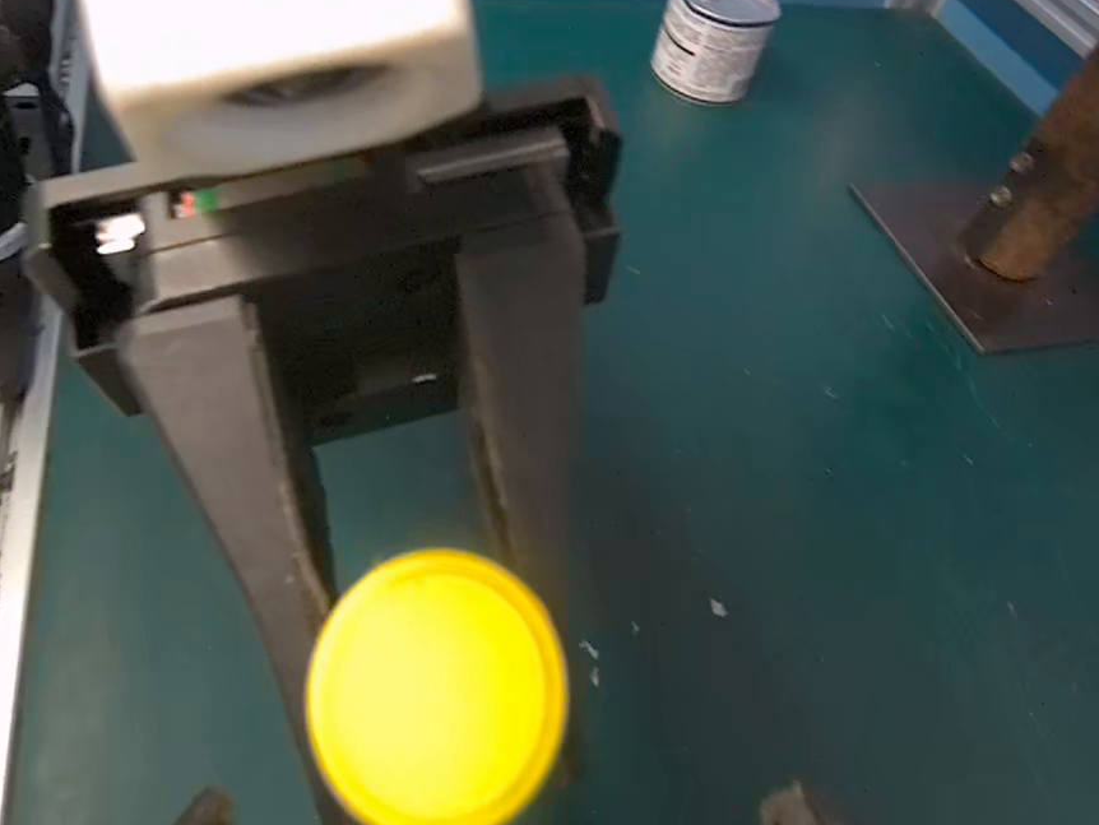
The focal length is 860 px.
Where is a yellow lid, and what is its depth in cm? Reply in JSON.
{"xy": [440, 653], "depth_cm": 10.7}
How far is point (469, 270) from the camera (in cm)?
15.0
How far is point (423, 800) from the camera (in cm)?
10.3
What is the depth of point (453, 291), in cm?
15.9
